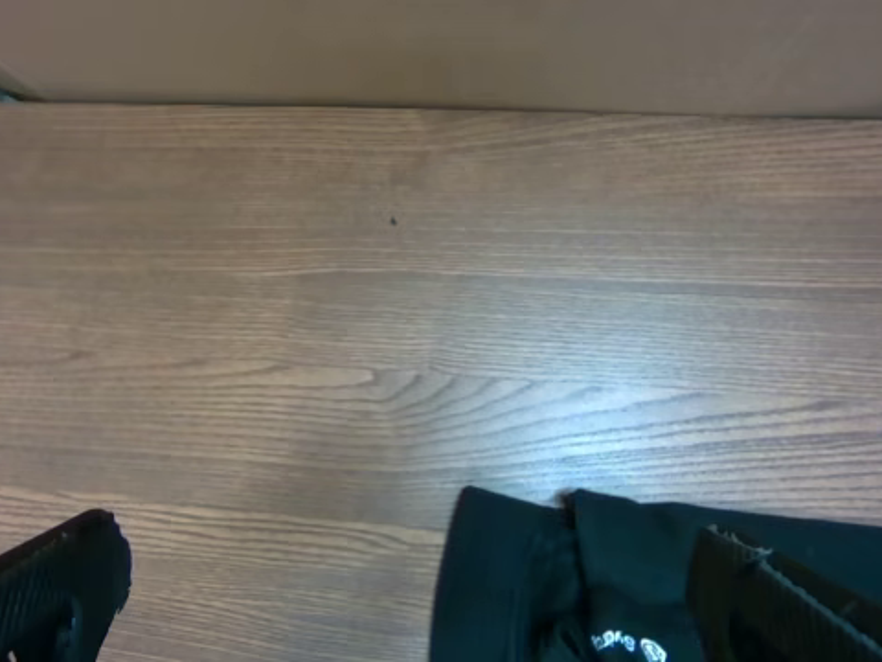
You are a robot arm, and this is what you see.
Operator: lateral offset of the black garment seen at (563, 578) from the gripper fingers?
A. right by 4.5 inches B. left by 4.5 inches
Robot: A
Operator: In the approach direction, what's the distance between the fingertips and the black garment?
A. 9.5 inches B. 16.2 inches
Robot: A
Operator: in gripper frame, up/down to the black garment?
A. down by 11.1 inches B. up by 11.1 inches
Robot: A
